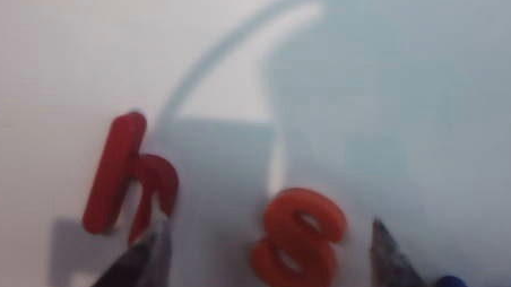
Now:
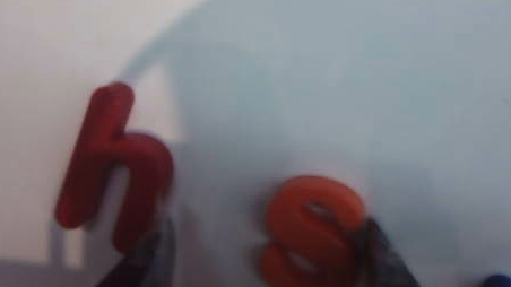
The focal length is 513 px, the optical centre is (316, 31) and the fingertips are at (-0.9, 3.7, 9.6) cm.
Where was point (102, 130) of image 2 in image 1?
[120, 152]
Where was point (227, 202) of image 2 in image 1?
[225, 212]
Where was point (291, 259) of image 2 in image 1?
[280, 259]
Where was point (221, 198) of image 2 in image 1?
[219, 209]
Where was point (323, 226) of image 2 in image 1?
[308, 231]
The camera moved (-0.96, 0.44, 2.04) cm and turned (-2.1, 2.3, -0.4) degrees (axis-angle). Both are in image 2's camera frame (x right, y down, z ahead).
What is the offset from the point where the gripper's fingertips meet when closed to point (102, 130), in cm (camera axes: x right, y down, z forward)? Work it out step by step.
Match in image 1: (120, 152)
Lens distortion: small
With the camera's turn undone = (120, 152) rotated by (2.1, -2.3, 0.4) degrees = (97, 133)
Disparity in x = 97 - 102 = -5 px, too small to triangulate
Depth ≈ 10.4 cm
Right of the camera = (x - centre x) * depth / focal length = (102 - 316) * 10.4 / 513 = -4.3 cm
Down from the camera = (y - centre y) * depth / focal length = (130 - 31) * 10.4 / 513 = 2.0 cm
Offset = (right, down, depth) - fingertips = (-4.3, 2.0, 10.4) - (-0.9, 3.7, 9.6) = (-3.4, -1.7, 0.8) cm
Between the fingers? no
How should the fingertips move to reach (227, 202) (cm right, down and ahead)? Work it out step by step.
Match in image 1: (225, 212)
Lens distortion: small
With the camera's turn undone = (225, 212) rotated by (2.1, -2.3, 0.4) degrees = (204, 192)
Disparity in x = 204 - 227 = -23 px
Pixels from centre = 204 - 316 = -112 px
Depth = (focal length * move right - pixels from centre * move ahead) / disparity = (513 * (-0.96) - (-112) * 2.04) / (-23) = (-492.48 - (-228.48)) / (-23) = -264 / (-23) = 11.5 cm
Right of the camera = (x - centre x) * depth / focal length = (227 - 316) * 11.5 / 513 = -2.0 cm
Down from the camera = (y - centre y) * depth / focal length = (202 - 31) * 11.5 / 513 = 3.8 cm
Offset = (right, down, depth) - fingertips = (-2.0, 3.8, 11.5) - (-0.9, 3.7, 9.6) = (-1.1, 0.1, 1.9) cm
Between the fingers? no
